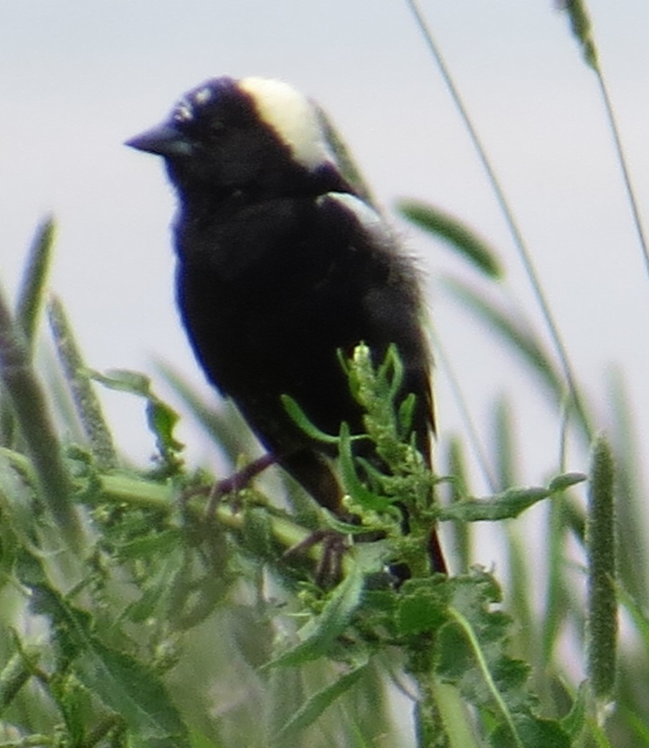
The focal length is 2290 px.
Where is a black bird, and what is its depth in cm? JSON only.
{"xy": [283, 272], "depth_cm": 60.9}
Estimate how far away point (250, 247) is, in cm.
61.4
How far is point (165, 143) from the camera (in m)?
0.661
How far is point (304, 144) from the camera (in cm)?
66.5
